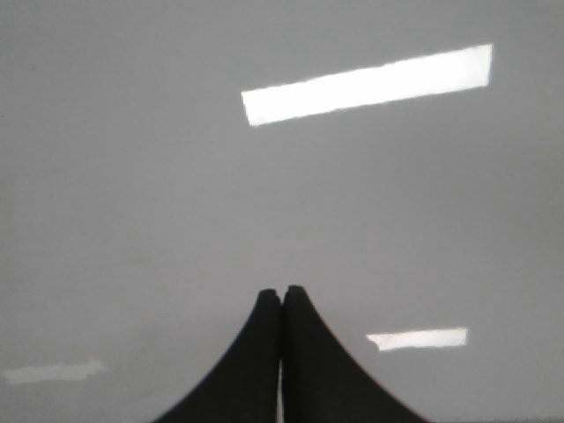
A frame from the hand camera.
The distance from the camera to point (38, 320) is 10 inches.
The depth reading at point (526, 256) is 9 inches.
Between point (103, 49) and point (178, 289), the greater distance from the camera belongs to point (103, 49).
